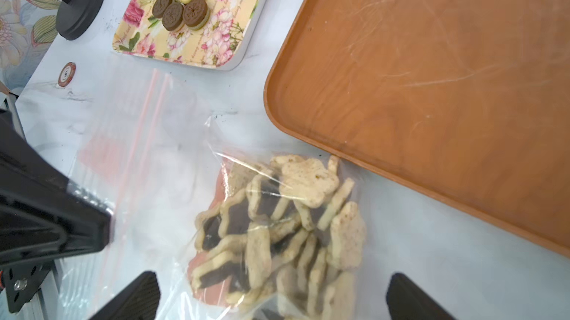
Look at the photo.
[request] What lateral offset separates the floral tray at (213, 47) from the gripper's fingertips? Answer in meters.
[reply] left: 0.061 meters
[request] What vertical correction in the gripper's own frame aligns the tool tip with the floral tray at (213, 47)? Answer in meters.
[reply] up: 0.063 meters
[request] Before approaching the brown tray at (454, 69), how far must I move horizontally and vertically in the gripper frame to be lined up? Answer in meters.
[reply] right: 0.105 meters and up: 0.063 meters
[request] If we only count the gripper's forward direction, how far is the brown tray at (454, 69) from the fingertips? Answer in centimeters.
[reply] 8.7 centimeters
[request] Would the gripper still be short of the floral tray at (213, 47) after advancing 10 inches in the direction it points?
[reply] no
